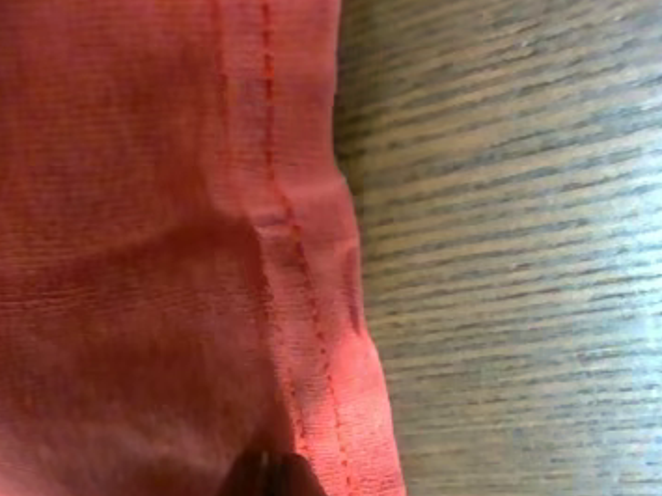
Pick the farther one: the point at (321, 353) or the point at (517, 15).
The point at (321, 353).

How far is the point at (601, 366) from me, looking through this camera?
86 millimetres.

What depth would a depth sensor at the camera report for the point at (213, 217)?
77 millimetres.

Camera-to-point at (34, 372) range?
89 millimetres.

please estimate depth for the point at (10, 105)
74 millimetres.

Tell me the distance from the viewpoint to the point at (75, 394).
90 millimetres.

